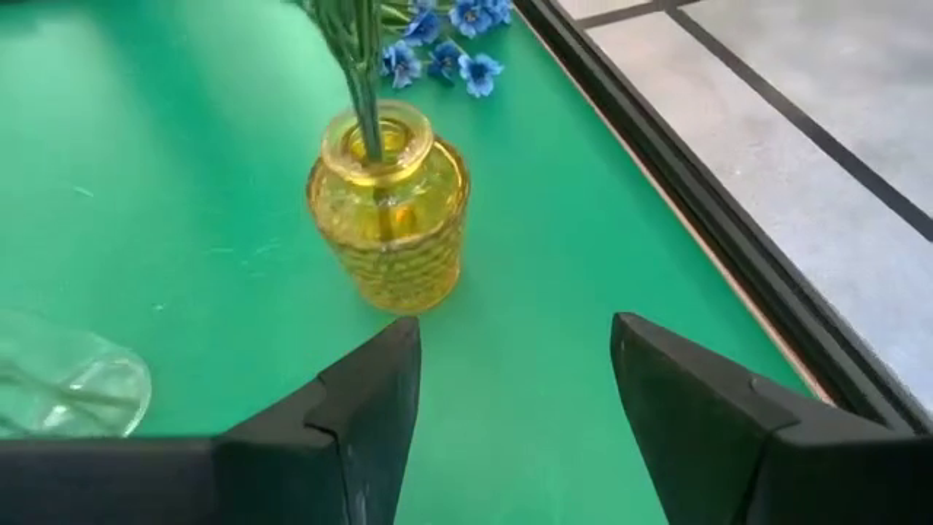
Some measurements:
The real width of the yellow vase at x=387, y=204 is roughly 6.7 cm.
